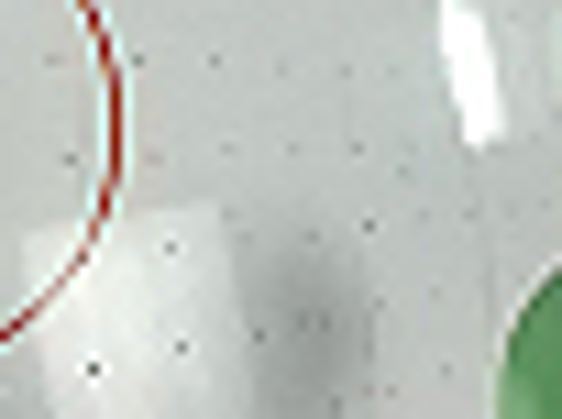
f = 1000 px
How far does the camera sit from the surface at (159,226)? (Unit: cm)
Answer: about 26.5 cm
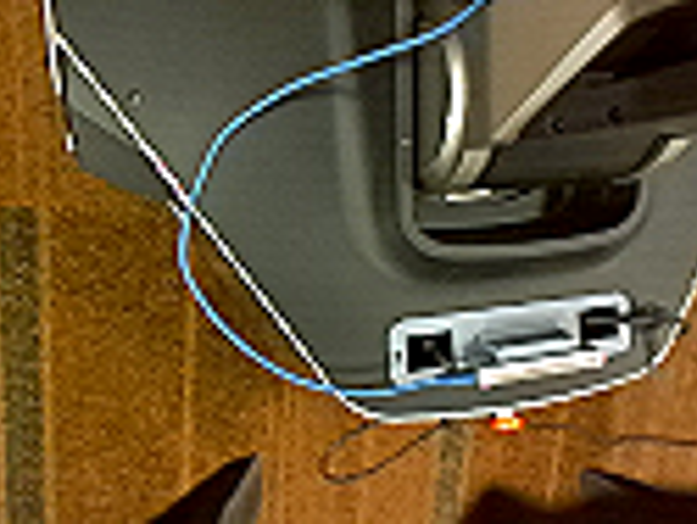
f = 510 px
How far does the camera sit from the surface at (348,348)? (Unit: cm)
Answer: about 38.3 cm
